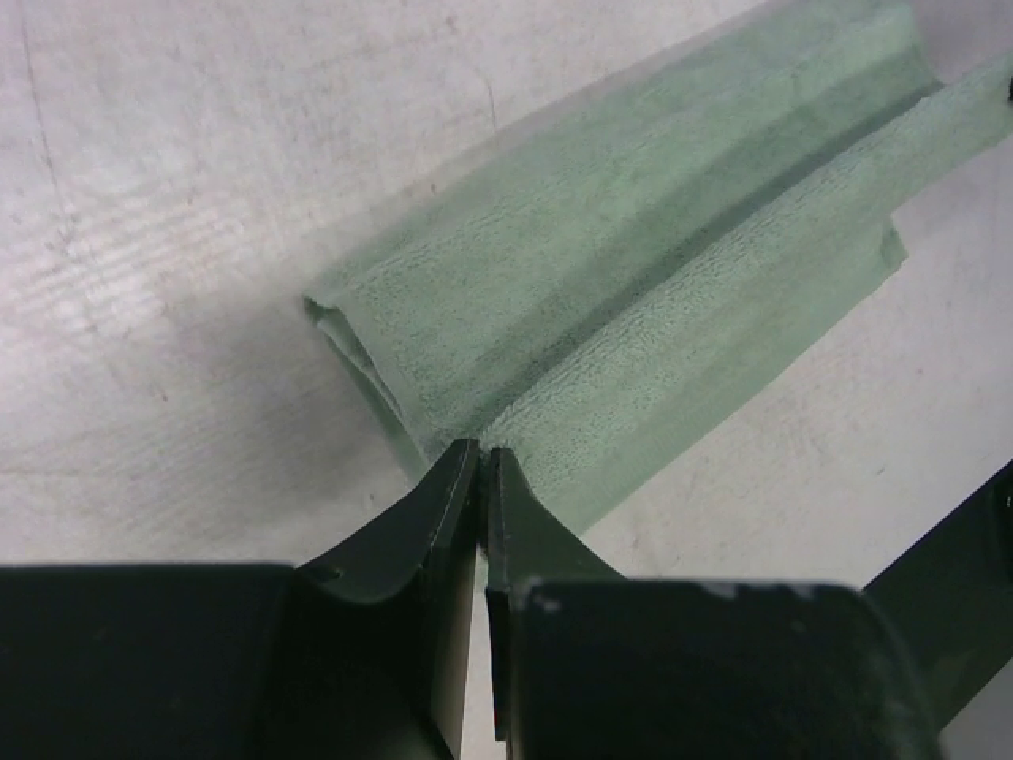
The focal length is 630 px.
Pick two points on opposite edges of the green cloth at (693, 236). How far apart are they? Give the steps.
Physical span ≈ 13.5 cm
Edges: (601, 100), (782, 369)
Span in pixels = √((782 - 601)² + (369 - 100)²) = 324 px
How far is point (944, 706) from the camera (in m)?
0.375
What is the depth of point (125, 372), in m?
0.177
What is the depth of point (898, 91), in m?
0.242
